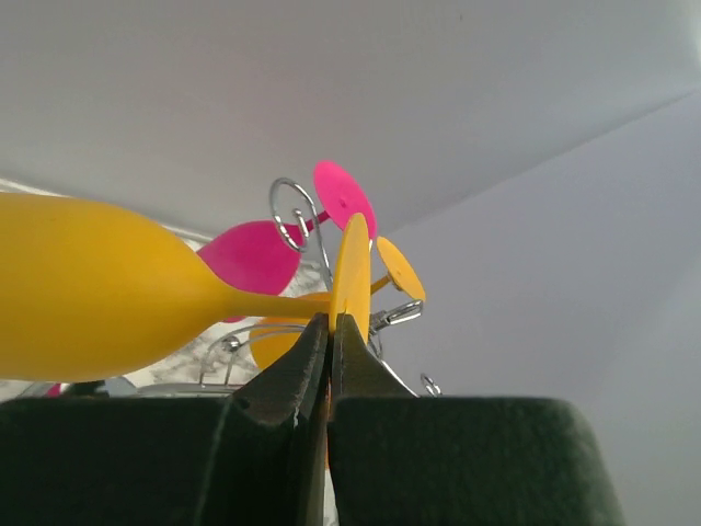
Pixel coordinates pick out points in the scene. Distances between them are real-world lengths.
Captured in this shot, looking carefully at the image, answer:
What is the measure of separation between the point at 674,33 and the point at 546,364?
0.629 m

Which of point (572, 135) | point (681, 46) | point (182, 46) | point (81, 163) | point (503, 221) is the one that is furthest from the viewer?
point (503, 221)

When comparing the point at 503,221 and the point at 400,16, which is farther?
the point at 503,221

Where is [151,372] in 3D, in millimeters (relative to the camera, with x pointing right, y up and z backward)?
(-253, -130, -533)

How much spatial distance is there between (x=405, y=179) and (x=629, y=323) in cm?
54.0

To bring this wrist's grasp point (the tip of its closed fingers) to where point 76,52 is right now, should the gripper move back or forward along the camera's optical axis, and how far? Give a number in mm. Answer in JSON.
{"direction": "forward", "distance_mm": 208}

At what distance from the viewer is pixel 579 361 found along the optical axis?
89.4 cm

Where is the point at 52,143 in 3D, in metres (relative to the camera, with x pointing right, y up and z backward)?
(-0.317, 0.132, -0.445)

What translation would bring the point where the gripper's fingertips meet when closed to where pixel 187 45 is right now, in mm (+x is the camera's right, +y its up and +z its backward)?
(-143, 220, -235)

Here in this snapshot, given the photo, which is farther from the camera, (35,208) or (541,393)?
(541,393)

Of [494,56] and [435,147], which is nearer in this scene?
[494,56]

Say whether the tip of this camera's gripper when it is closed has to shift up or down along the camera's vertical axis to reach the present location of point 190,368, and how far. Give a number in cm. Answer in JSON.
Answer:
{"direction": "down", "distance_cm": 12.0}

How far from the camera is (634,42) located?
0.592 metres

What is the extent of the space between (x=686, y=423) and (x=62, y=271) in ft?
3.353

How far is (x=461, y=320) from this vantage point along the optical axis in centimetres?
100.8

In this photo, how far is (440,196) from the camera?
3.120 ft

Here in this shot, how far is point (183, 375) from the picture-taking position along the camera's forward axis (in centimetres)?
57.5

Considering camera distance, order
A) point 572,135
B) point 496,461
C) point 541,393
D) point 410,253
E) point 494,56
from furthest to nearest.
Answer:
point 410,253 > point 541,393 > point 572,135 > point 494,56 > point 496,461

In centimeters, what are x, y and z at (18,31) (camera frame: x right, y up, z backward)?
(-26.0, 18.3, -32.9)

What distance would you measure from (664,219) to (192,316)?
0.983 meters

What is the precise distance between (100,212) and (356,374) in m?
0.112

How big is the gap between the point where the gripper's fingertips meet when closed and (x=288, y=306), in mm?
19

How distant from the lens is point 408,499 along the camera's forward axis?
0.030 m

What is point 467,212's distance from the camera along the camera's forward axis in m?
1.027

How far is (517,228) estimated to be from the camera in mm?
976

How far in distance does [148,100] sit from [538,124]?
63.1 cm

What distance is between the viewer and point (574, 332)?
0.904 m
